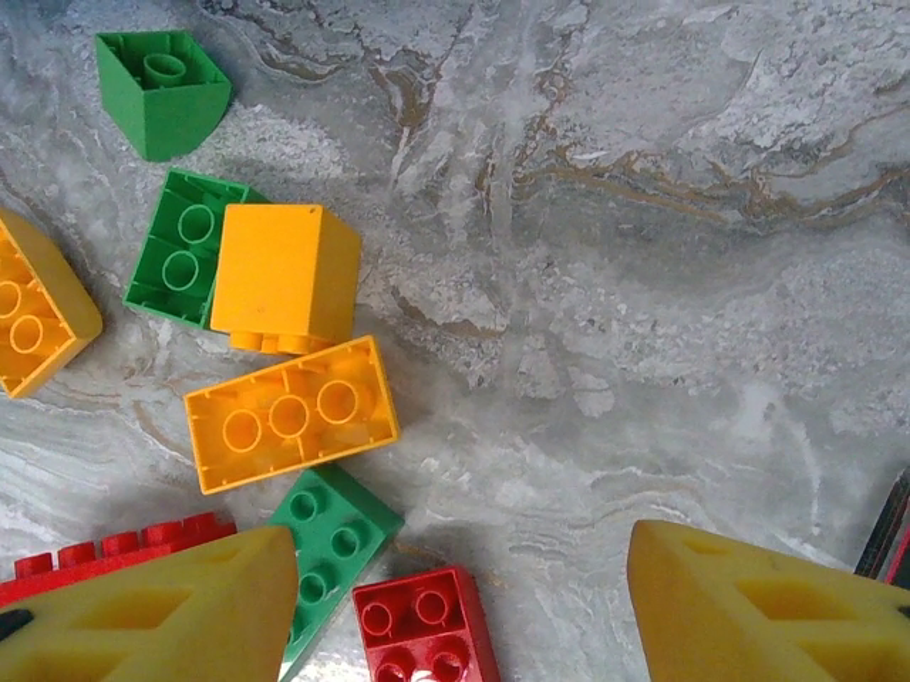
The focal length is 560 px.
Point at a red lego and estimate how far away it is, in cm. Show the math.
Pixel: (427, 627)
Edges: (363, 648), (485, 621)
Size in pixels = sqrt((485 - 363)^2 + (648 - 621)^2) = 125 px
True size: about 3.5 cm
Depth = focal length * true size / size in pixels = 560 * 3.5 / 125 = 15.7 cm
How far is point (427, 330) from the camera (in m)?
0.182
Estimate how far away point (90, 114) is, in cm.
22.0
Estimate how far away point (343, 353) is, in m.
0.164
